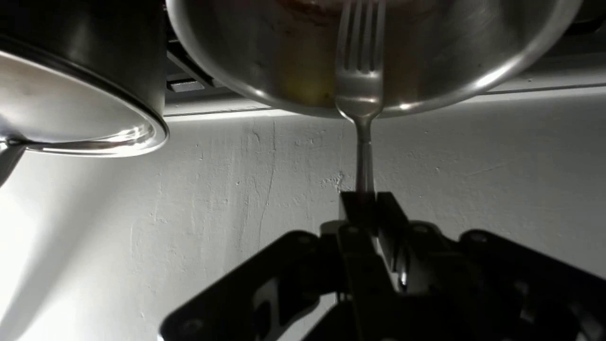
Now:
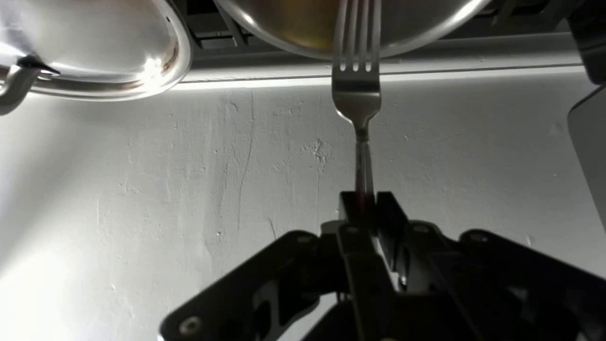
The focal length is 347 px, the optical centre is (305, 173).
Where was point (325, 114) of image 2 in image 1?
[347, 144]
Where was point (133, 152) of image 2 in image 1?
[163, 182]
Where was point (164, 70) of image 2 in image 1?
[150, 132]
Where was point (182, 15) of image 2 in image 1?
[136, 96]
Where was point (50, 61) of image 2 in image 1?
[34, 137]
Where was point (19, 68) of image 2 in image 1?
[6, 147]
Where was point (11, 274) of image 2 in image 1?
[59, 296]
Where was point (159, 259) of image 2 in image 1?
[183, 291]
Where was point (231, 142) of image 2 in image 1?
[252, 174]
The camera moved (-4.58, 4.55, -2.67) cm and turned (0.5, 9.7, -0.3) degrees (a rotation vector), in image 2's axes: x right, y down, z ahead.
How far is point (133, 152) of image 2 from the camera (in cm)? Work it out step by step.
Same point in image 1: (163, 182)
Lens distortion: small
With the camera's turn undone = (163, 182) rotated by (-0.5, -9.7, 0.3) degrees = (88, 185)
Shift in x = 88 - 133 = -45 px
Pixels from centre = 88 - 305 = -217 px
Depth = (focal length * move right - pixels from centre * move ahead) / shift = (347 * (-4.58) - (-217) * (-2.67)) / (-45) = (-1589.26 - 579.39) / (-45) = -2168.65 / (-45) = 48.2 cm
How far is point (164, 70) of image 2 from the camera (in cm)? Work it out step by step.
Same point in image 1: (150, 132)
Lens distortion: small
With the camera's turn undone = (150, 132) rotated by (-0.5, -9.7, 0.3) degrees = (73, 130)
Shift in x = 73 - 164 = -91 px
Pixels from centre = 73 - 305 = -232 px
Depth = (focal length * move right - pixels from centre * move ahead) / shift = (347 * (-4.58) - (-232) * (-2.67)) / (-91) = (-1589.26 - 619.44) / (-91) = -2208.7 / (-91) = 24.3 cm
